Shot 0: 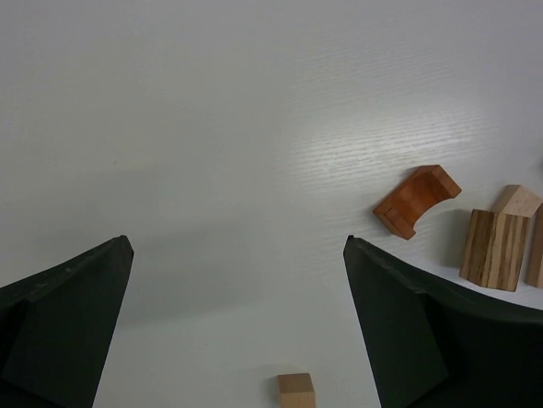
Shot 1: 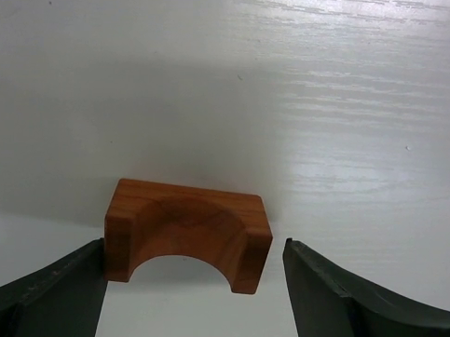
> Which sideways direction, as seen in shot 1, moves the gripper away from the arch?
right
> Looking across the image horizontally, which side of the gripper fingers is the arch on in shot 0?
right
